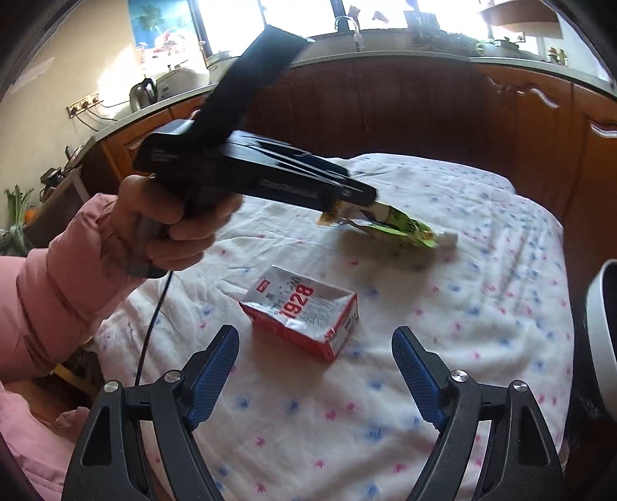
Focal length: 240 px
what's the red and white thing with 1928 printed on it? It's a small box or carton.
the spot at pixel [319, 422] further than 3.2 in from cam Yes.
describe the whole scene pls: It's a kitchen with brown wooden cabinets along a counter under bright windows. In front is a surface covered by a white cloth with small coloured marks, holding a red and white box and a green and gold packet. Someone in a pink sleeve holds a black gripper device from the left, and two more black gripper fingers show at the bottom edge.
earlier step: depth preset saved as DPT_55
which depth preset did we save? DPT_55
Could you check which is nearer to the camera, the spot at pixel [385, 78] or the point seen at [401, 227]? Comparing how far the spot at pixel [385, 78] and the point seen at [401, 227] are from the camera, the nearer is the point seen at [401, 227].
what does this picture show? A kitchen table with a patterned cloth, a red and white box and a shiny tube-like packet on it, with a person's hand holding a black gripper device over it.
